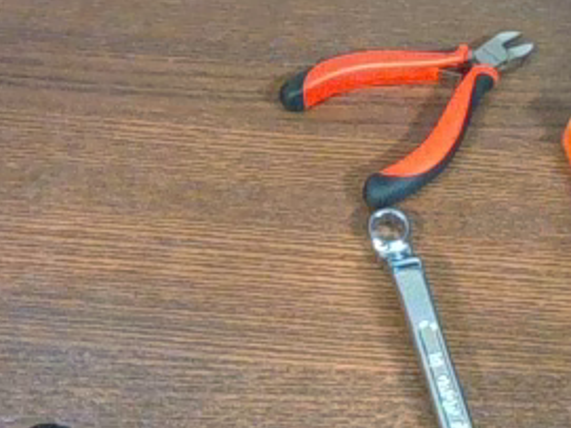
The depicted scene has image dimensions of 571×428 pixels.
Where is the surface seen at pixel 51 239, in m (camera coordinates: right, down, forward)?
(-0.080, 0.009, 0.255)

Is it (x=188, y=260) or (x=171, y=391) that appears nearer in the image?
(x=171, y=391)

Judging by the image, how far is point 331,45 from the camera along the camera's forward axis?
301 millimetres

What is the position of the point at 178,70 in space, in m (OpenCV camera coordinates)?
(-0.043, -0.059, 0.296)

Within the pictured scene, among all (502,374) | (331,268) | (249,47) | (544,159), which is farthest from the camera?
(249,47)

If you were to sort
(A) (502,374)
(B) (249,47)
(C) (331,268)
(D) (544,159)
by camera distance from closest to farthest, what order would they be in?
(A) (502,374), (C) (331,268), (D) (544,159), (B) (249,47)

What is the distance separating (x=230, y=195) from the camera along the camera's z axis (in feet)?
0.86

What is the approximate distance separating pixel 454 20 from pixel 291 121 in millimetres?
95

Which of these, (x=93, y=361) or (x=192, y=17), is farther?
(x=192, y=17)

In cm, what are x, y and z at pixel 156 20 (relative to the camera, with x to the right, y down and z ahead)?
(-5.5, -8.5, 31.3)

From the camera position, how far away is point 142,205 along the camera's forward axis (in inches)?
10.28

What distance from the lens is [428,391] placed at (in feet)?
0.71

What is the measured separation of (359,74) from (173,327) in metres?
0.12

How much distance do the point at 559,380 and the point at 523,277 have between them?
39 millimetres

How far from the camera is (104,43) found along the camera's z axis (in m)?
0.31

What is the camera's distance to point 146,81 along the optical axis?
0.29 m

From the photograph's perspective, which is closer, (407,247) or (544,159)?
(407,247)

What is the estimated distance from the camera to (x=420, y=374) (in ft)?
0.72

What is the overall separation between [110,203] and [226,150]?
46mm

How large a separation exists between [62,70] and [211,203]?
0.09 m

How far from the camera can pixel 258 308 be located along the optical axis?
0.24 m

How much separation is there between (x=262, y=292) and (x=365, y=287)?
0.116ft

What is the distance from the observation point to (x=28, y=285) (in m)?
0.25
